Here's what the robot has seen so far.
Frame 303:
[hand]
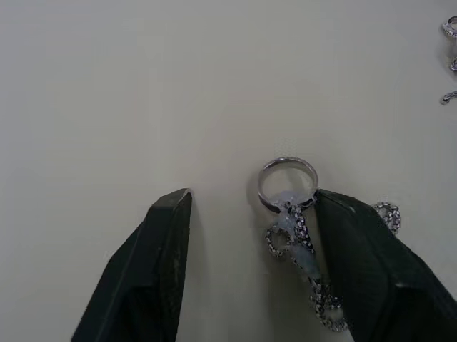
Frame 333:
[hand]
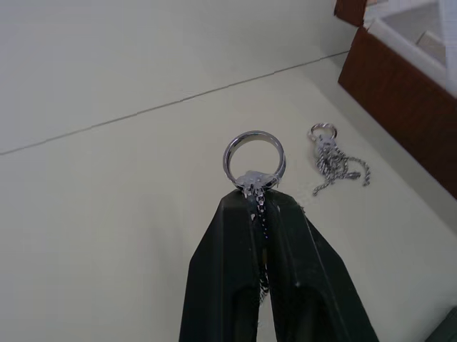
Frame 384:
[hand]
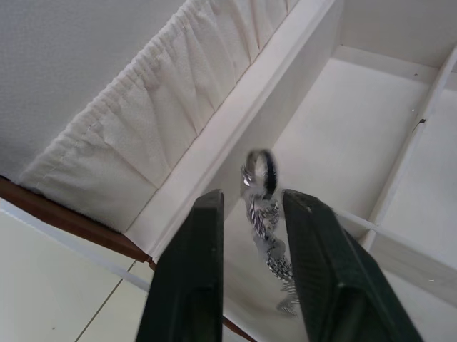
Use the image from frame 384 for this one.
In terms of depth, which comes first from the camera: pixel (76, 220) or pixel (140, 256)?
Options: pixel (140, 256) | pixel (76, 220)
pixel (76, 220)
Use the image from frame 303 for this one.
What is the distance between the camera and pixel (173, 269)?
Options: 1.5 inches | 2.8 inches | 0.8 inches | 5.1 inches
2.8 inches
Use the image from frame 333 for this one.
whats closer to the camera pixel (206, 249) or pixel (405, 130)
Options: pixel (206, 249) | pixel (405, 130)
pixel (206, 249)
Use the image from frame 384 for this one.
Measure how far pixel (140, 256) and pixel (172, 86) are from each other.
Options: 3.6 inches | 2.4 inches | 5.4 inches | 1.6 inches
3.6 inches
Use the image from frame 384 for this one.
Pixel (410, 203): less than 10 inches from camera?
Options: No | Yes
Yes
